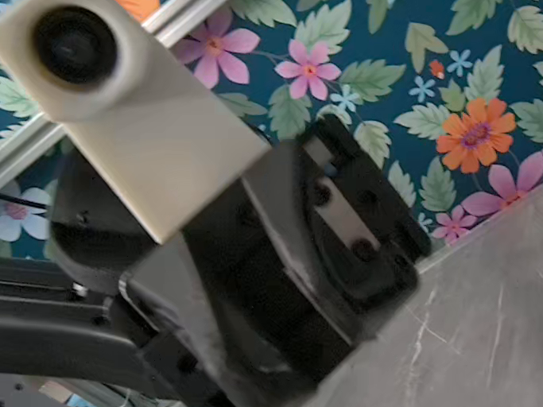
In terms of depth, which comes first from the camera: pixel (383,30) or pixel (316,199)?
1. pixel (316,199) 2. pixel (383,30)
Answer: 1
Camera-to-pixel (74,215) range?
1. 266 millimetres 2. 186 millimetres
Answer: 1
What is the depth value of pixel (319,126)?
1. 203 millimetres 2. 344 millimetres
Answer: 1
Estimate how far from the lens pixel (104,115) is.
1. 184 millimetres 2. 95 millimetres
Answer: 1
